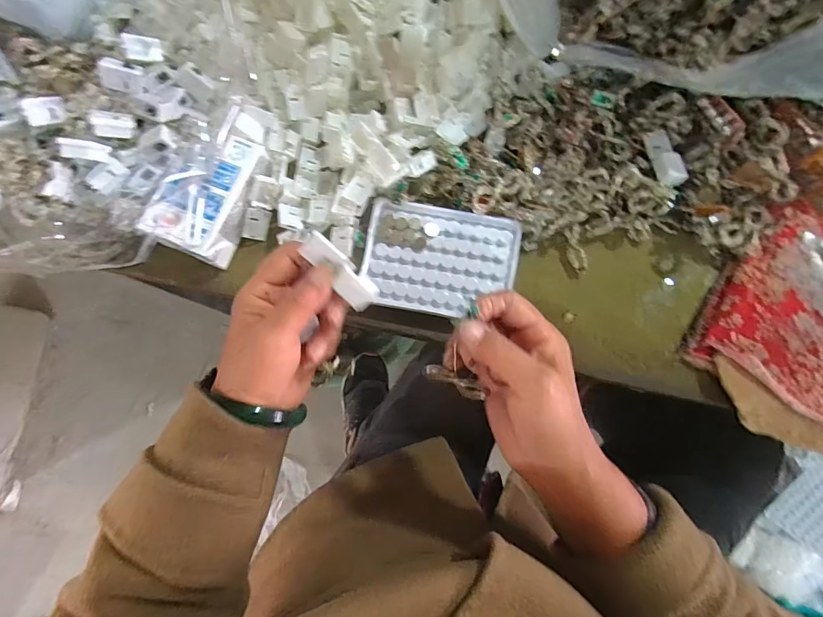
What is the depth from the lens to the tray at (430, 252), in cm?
35.5
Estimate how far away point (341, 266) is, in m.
0.260
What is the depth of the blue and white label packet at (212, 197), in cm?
35.1
